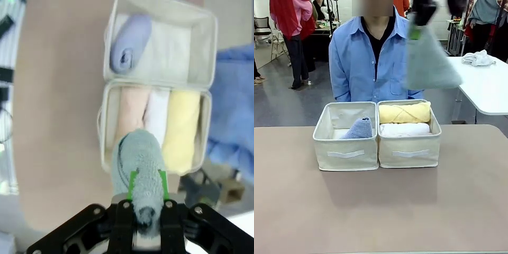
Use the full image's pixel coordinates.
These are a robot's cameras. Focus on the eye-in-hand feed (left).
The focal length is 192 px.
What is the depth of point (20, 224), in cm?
153.8
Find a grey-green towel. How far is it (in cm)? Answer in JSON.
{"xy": [137, 158], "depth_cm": 16.1}
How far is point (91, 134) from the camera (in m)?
0.58
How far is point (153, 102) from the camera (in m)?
0.53
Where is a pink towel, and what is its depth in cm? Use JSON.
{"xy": [127, 119], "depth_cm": 51.5}
